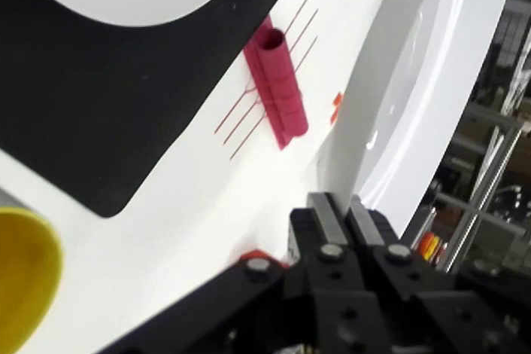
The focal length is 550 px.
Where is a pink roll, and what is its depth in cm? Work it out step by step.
Pixel: (281, 83)
Edge pixels: (254, 89), (295, 76)
Size in the image = √((295 - 254)² + (89 - 76)²) = 43 px
Actual size ≈ 4.0 cm
Depth = focal length × actual size / size in the image = 550 × 4.0 / 43 = 51.2 cm
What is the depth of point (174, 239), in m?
0.501
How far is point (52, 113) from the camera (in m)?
0.319
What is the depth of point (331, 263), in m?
0.126
